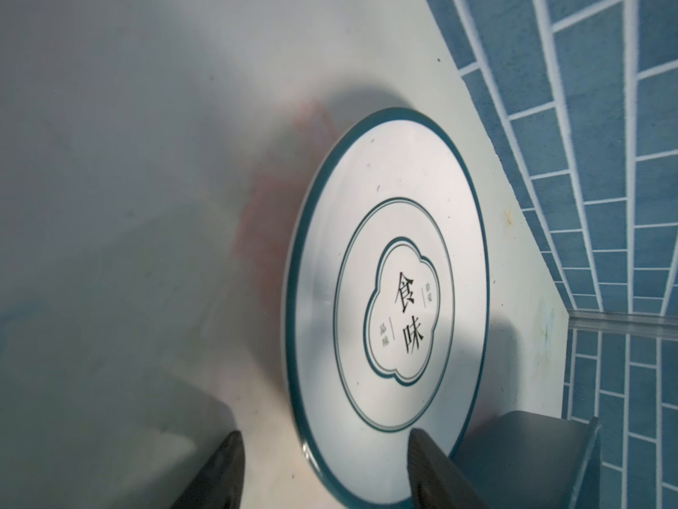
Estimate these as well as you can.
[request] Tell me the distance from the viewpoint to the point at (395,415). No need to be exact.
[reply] 150 millimetres
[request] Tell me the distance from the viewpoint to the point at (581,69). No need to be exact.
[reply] 236 millimetres
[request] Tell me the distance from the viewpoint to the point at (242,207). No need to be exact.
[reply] 97 millimetres
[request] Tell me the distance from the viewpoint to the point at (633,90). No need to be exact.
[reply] 239 millimetres
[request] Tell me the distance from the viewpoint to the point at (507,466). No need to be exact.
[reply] 169 millimetres
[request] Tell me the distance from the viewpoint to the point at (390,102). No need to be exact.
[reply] 165 millimetres
